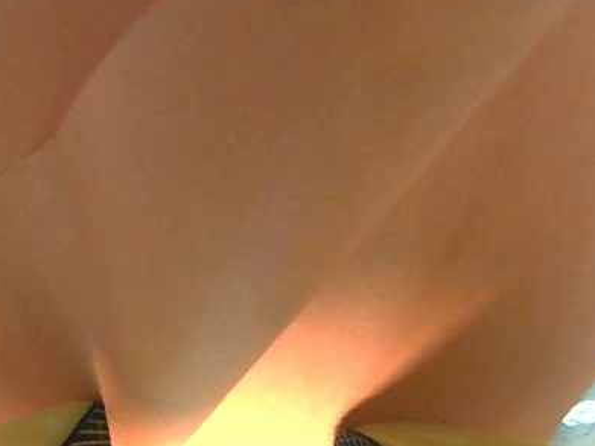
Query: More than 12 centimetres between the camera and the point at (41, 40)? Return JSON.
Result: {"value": false}
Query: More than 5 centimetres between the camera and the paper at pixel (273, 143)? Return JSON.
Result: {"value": true}
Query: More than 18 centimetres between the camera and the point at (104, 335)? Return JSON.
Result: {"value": false}
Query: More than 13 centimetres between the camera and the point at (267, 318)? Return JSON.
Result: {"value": false}
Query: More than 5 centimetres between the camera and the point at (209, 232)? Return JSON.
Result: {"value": true}
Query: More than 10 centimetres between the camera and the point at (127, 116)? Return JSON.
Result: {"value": false}
